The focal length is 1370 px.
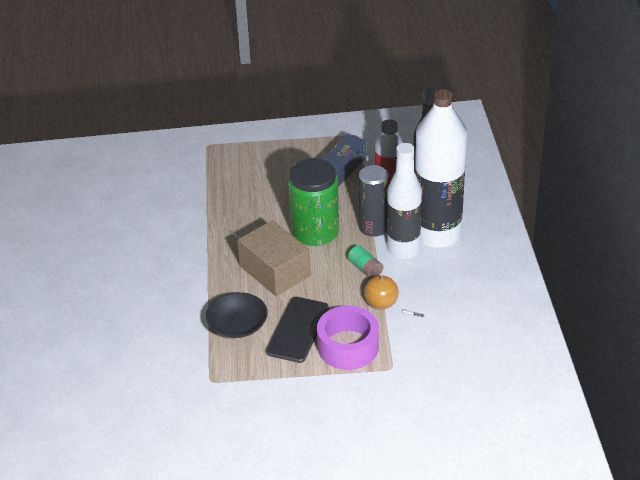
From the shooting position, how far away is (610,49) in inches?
93.58

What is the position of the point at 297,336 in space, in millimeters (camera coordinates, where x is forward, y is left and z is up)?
(2323, 38, -164)

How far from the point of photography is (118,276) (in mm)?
2458

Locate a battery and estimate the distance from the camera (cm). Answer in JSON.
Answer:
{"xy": [365, 261], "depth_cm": 242.3}

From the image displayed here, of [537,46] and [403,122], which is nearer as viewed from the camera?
[403,122]

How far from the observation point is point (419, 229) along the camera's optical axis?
244.6 centimetres

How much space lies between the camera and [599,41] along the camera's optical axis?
2438 mm

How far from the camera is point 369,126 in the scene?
2.76 metres

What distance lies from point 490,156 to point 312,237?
17.04 inches

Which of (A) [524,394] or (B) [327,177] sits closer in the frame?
(A) [524,394]

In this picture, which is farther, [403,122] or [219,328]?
[403,122]

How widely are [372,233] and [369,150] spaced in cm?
26.1

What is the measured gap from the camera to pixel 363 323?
2312 millimetres

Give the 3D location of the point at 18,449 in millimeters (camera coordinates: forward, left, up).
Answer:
(2168, 478, -332)

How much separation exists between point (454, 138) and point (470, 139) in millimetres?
395

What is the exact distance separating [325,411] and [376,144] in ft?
1.91

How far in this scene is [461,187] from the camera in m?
2.42

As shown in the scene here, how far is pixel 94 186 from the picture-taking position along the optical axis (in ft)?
8.69
